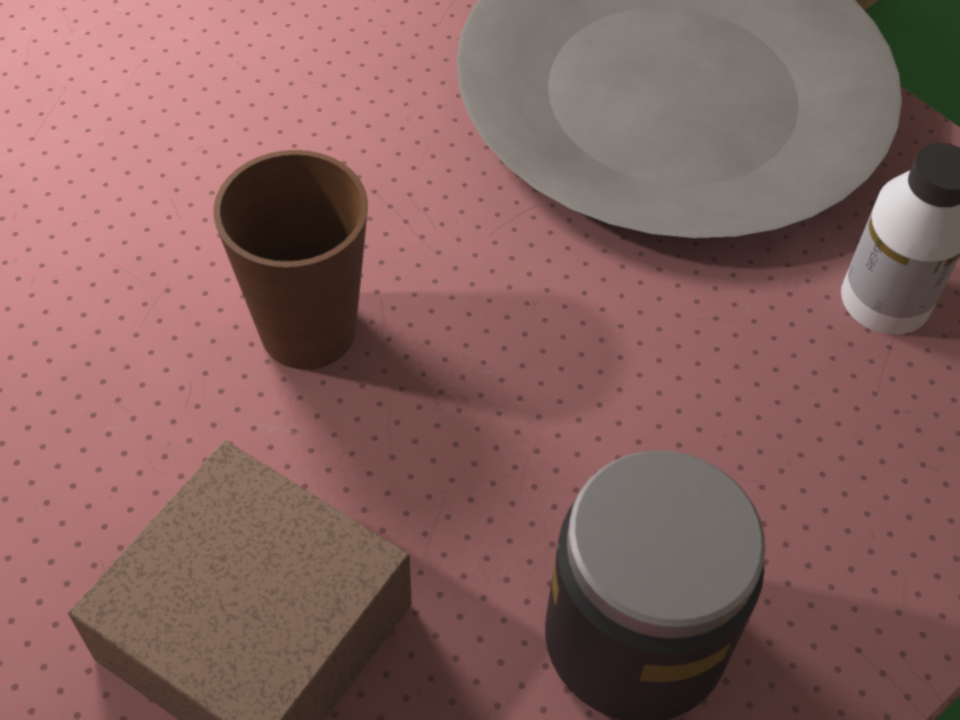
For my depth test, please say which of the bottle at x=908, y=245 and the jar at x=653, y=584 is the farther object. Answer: Looks like the bottle.
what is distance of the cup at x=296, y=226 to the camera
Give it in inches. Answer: The camera is 26.3 inches from the cup at x=296, y=226.
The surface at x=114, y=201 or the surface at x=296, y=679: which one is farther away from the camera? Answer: The more distant is the surface at x=114, y=201.
